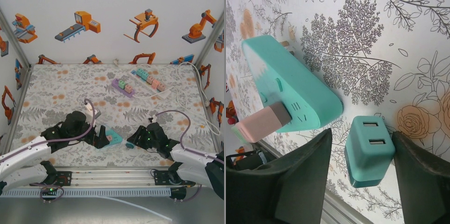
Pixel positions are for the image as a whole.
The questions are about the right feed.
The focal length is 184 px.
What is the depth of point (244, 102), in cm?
49.9
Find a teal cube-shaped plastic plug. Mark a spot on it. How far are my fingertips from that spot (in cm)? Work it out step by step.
Where the fingertips would meet: pixel (361, 135), depth: about 14.9 cm
Teal cube-shaped plastic plug: pixel (370, 157), depth: about 12.5 cm
Forward = object depth - fingertip depth = 12.5 - 14.9 = -2.4 cm
Right of the fingertips: about 0.6 cm
Down from the fingertips: about 1.2 cm
Distance = sqrt(forward^2 + right^2 + down^2) = sqrt((-2.4)^2 + 0.6^2 + 1.2^2) = 2.7 cm
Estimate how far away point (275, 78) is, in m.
0.188
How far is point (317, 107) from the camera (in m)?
0.170
